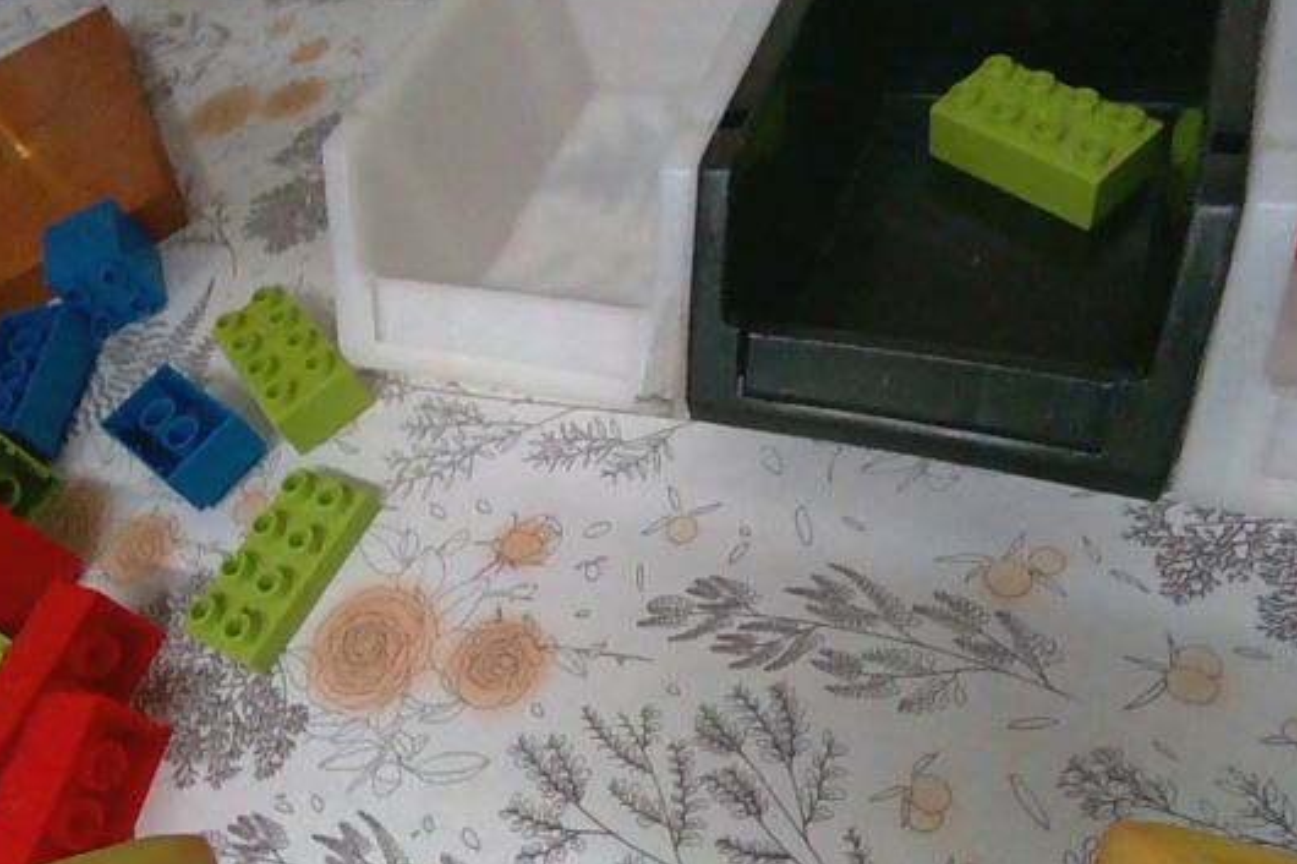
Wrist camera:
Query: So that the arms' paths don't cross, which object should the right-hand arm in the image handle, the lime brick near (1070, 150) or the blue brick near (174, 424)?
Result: the lime brick
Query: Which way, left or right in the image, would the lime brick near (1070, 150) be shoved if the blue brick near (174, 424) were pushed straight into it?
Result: right
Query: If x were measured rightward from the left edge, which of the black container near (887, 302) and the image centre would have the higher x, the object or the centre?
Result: the object
